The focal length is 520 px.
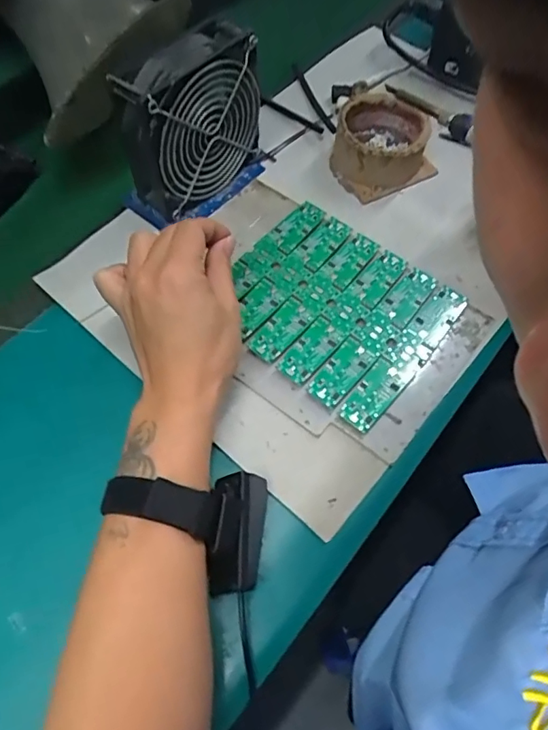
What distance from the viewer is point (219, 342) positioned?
33.3 centimetres

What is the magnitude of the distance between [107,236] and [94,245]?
0.049ft

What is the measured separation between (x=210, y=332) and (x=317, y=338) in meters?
0.106

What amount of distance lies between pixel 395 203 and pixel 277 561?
33.4 centimetres

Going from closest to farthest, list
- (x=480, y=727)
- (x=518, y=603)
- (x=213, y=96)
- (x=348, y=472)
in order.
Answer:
1. (x=480, y=727)
2. (x=518, y=603)
3. (x=348, y=472)
4. (x=213, y=96)

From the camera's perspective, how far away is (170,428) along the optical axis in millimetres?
311

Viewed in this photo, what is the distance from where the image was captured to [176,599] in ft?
0.896

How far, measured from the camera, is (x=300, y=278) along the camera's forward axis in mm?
430

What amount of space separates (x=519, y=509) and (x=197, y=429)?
0.264 meters

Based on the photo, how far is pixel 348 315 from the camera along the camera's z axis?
41.4 cm

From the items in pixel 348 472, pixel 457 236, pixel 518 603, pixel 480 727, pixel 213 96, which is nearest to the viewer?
pixel 480 727

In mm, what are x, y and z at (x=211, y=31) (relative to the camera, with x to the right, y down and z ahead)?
(-50, -270, 420)

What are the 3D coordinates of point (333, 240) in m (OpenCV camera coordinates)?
(0.052, -0.108, 0.450)

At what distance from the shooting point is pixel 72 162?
1.621 ft

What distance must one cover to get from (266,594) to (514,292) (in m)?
0.290

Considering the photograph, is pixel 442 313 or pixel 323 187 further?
pixel 323 187

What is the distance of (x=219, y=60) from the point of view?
1.293ft

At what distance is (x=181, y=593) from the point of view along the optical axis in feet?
0.905

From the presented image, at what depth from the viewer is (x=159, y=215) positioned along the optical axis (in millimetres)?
464

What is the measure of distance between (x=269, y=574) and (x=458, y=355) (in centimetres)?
21.6

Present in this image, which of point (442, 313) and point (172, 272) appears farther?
point (442, 313)

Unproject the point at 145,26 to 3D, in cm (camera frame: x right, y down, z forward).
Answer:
(-10.0, -26.4, 40.4)

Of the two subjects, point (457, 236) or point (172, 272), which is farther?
point (457, 236)
